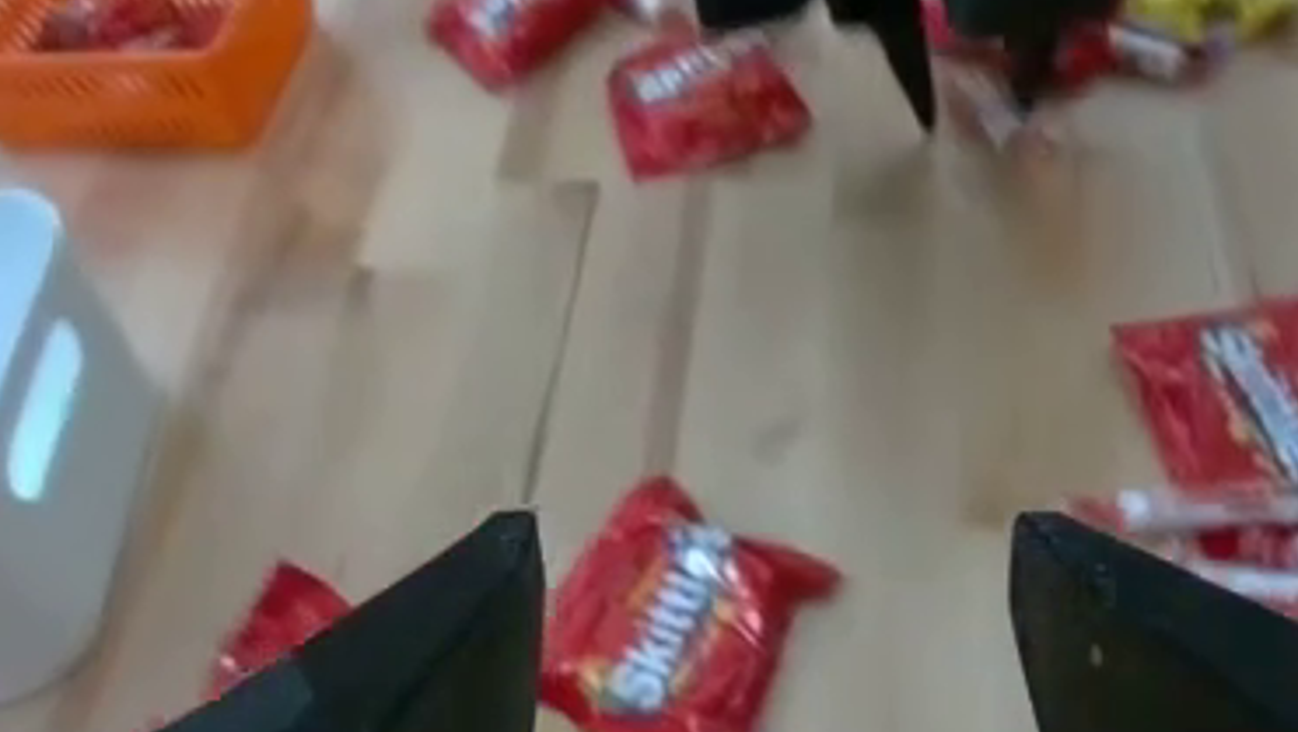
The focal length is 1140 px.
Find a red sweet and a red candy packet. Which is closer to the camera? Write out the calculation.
Red sweet: pixel (704, 99), depth ~ 44.2 cm
Red candy packet: pixel (680, 593), depth ~ 32.0 cm
Depths: 32.0 < 44.2
Closer to the camera: red candy packet
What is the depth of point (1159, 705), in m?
0.079
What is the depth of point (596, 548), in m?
0.337
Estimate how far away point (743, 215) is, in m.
0.416
